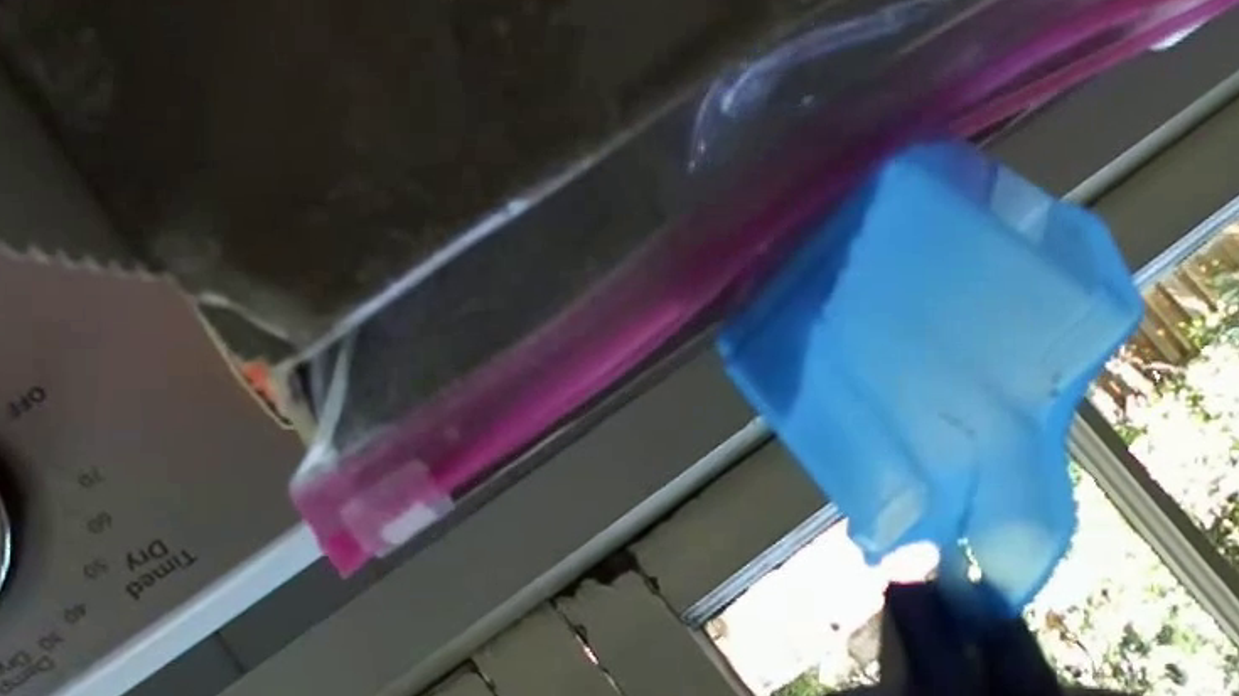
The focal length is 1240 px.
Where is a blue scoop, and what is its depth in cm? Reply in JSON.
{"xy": [934, 327], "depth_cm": 15.7}
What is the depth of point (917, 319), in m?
0.16
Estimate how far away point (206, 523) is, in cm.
35.8
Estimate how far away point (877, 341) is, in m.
0.16
